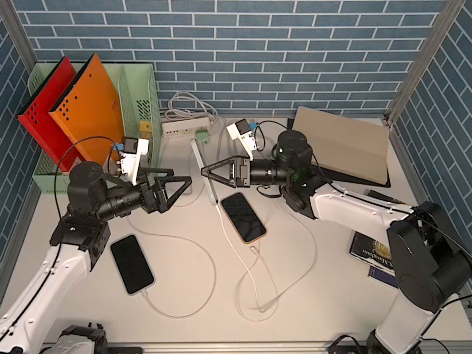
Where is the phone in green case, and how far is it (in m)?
(132, 266), 0.871 m
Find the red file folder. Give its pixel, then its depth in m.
(36, 119), 0.843 m
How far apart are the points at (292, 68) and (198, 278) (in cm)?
69.0
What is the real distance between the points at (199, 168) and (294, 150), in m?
0.199
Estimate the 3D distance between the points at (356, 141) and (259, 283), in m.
0.599
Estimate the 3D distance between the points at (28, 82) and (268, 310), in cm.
84.0
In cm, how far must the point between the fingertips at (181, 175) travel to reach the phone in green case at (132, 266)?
30.3
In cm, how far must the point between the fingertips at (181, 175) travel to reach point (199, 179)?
3.9
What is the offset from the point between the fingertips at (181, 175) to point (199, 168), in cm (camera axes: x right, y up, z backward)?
3.7, 1.6, 0.1
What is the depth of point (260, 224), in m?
0.966
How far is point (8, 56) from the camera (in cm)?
98.7
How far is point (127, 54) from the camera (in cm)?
107.7
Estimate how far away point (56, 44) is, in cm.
105.5
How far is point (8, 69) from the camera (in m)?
0.984
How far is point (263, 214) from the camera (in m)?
0.984
